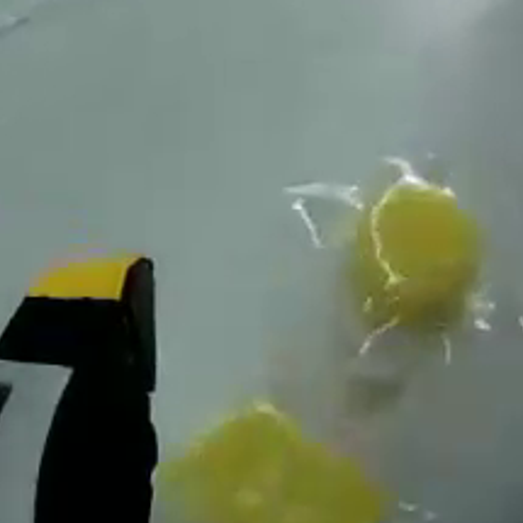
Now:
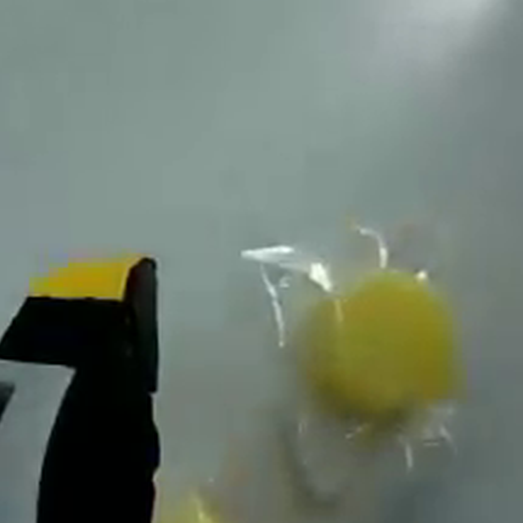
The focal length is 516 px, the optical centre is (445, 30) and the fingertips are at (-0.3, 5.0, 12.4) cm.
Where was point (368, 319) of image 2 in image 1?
[395, 228]
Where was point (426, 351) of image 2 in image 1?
[448, 244]
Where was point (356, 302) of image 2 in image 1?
[383, 216]
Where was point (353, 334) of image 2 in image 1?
[384, 242]
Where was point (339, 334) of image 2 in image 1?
[371, 243]
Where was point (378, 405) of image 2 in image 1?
[415, 301]
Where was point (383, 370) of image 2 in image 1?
[413, 270]
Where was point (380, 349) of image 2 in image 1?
[408, 251]
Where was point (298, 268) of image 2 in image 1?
[331, 196]
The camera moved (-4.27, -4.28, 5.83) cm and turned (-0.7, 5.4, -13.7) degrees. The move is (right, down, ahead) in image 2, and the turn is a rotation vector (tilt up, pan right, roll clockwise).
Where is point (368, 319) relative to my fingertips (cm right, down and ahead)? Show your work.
Match in image 1: (395, 228)
Lens distortion: too large to triangulate
Estimated depth: about 21.6 cm
Right of the camera: about -3.7 cm
Down from the camera: about 13.8 cm
From the fingertips = (right, down, depth) - fingertips = (-3.7, 13.8, 21.6) - (-0.3, 5.0, 12.4) = (-3.4, 8.8, 9.2) cm
If I closed now, would that point be between the fingertips? no
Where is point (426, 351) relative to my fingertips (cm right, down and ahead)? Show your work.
Match in image 1: (448, 244)
Lens distortion: too large to triangulate
Estimated depth: about 22.3 cm
Right of the camera: about -0.9 cm
Down from the camera: about 16.2 cm
From the fingertips = (right, down, depth) - fingertips = (-0.9, 16.2, 22.3) - (-0.3, 5.0, 12.4) = (-0.6, 11.2, 9.9) cm
If I closed now, would that point be between the fingertips? no
